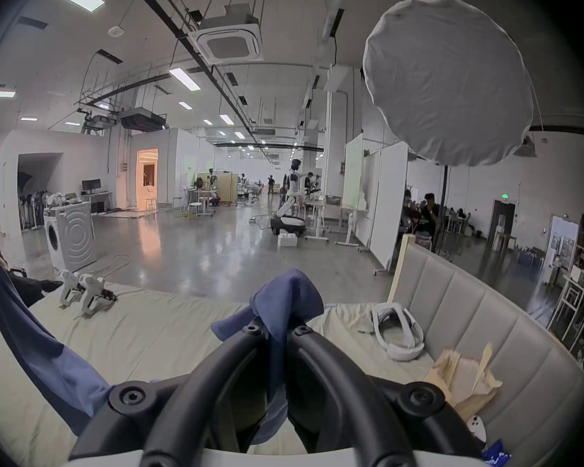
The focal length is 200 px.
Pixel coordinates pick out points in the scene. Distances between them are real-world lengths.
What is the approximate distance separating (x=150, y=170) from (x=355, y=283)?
7563 mm

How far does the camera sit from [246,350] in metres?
0.072

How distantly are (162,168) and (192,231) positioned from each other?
386.5 centimetres

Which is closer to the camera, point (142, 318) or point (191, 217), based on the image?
point (142, 318)

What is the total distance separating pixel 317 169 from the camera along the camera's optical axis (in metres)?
6.735

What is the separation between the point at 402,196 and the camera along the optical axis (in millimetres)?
2215

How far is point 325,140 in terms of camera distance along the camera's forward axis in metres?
5.557

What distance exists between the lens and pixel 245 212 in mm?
6052

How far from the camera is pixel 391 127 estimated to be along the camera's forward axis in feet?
2.636

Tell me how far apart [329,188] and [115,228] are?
19.077 feet

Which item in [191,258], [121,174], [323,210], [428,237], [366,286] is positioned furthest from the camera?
[121,174]

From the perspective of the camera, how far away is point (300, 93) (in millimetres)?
5756

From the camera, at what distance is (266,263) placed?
268.4 cm

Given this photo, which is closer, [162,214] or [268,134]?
[162,214]

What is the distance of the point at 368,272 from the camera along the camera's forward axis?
2603mm

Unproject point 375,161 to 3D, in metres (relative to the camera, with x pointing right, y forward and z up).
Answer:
(1.514, 3.198, 1.285)

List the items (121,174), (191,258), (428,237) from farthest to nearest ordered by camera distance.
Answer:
(121,174)
(428,237)
(191,258)

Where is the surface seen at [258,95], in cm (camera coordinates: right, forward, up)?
(-111.5, 596.4, 501.3)

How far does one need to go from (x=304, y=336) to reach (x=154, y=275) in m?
2.496

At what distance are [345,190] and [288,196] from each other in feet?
4.110

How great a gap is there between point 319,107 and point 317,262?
223.77 inches

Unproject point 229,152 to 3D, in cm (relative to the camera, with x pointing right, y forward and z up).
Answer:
(-222.2, 652.5, 296.2)

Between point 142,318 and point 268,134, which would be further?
point 268,134
